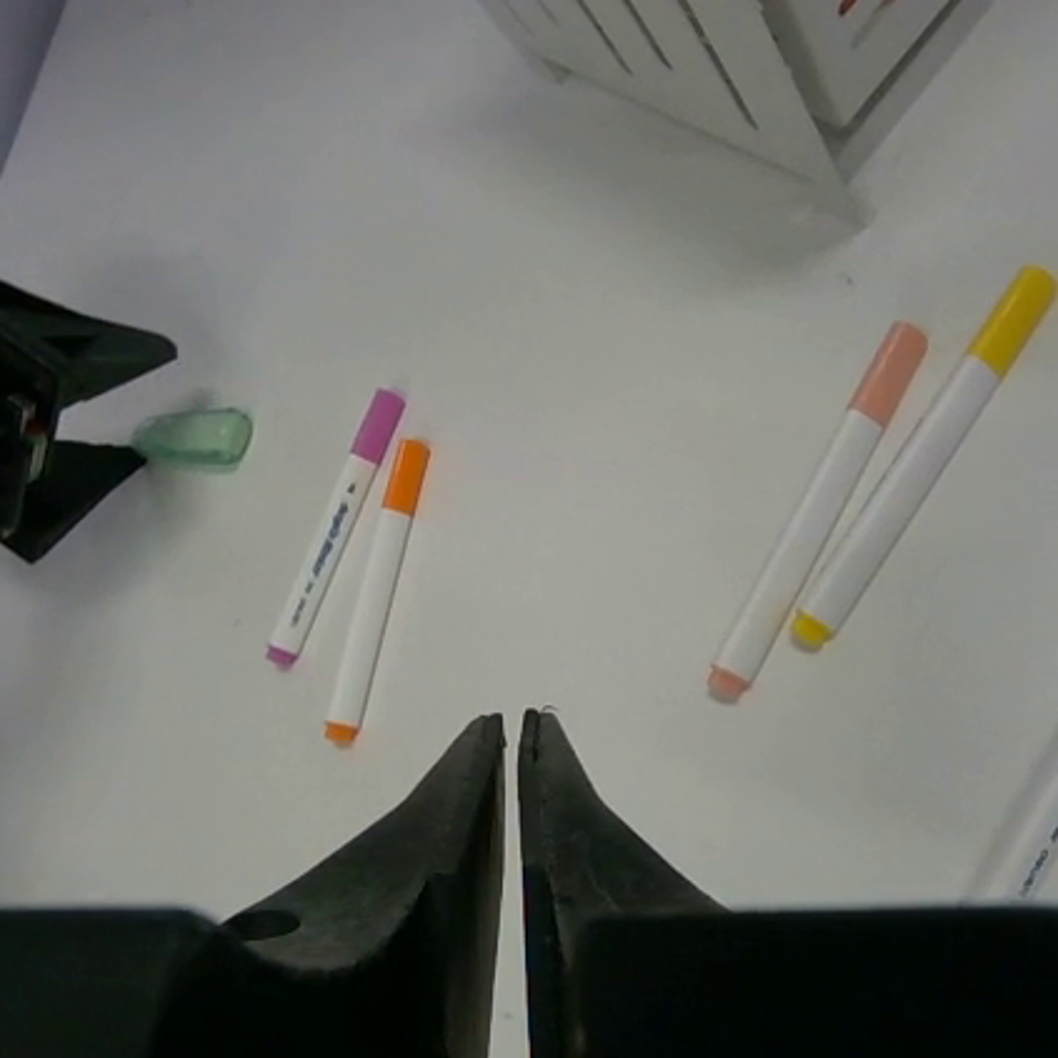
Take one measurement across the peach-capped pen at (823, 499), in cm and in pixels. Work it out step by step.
Real size ≈ 12.4 cm
Opposite edges: (719, 699), (914, 327)
Size in pixels = √((914 − 719)² + (699 − 327)²) = 420 px
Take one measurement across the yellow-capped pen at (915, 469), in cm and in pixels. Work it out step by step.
Real size ≈ 12.3 cm
Opposite edges: (801, 641), (1047, 273)
Size in pixels = √((1047 − 801)² + (641 − 273)²) = 443 px
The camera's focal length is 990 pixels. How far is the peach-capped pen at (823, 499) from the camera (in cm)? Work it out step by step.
Depth = focal length × real size / size in pixels = 990 × 12.4 / 420 = 29.2 cm
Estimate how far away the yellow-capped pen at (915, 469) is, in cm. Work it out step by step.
Depth = focal length × real size / size in pixels = 990 × 12.3 / 443 = 27.5 cm
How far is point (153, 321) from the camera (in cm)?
54.2
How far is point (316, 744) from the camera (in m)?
0.388
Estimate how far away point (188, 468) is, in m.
0.484
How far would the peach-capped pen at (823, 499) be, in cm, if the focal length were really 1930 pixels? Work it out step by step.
Depth = focal length × real size / size in pixels = 1930 × 12.4 / 420 = 57.0 cm
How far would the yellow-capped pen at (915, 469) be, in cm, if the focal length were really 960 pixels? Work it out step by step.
Depth = focal length × real size / size in pixels = 960 × 12.3 / 443 = 26.7 cm
